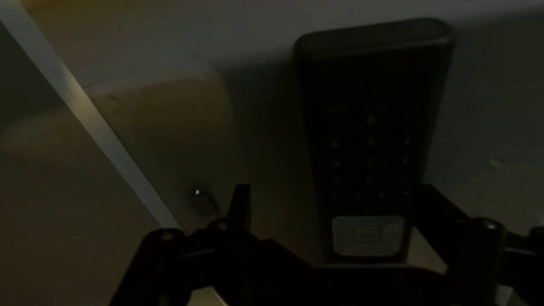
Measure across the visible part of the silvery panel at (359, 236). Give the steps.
True size ≈ 3.5 cm
Endpoints: (332, 236), (403, 236)
Size in pixels = 403 - 332 = 71 px
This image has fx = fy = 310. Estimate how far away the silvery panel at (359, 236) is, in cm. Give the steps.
Distance = focal length * true size / size in pixels = 310 * 3.5 / 71 = 15.3 cm
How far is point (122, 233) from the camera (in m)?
0.200
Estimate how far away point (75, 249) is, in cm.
22.0
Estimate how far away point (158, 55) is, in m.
0.132
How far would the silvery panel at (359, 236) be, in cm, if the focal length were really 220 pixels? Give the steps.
Distance = focal length * true size / size in pixels = 220 * 3.5 / 71 = 10.8 cm
